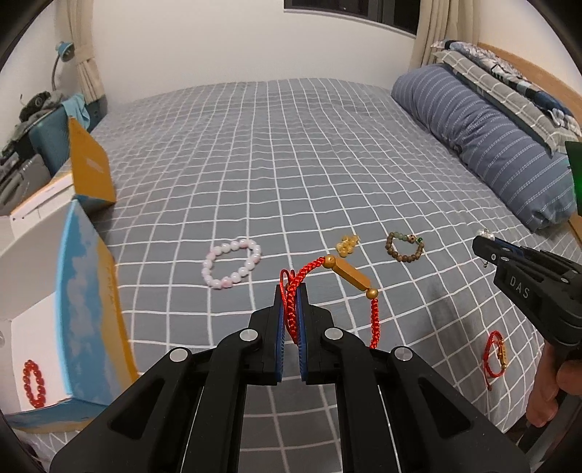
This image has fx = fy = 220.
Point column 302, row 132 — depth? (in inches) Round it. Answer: 22 in
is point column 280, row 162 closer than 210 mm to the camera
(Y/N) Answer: N
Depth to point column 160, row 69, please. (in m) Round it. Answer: 0.71 m
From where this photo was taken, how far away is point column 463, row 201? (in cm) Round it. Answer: 38 cm
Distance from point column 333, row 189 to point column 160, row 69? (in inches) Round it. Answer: 42 in
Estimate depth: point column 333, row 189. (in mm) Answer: 380 mm
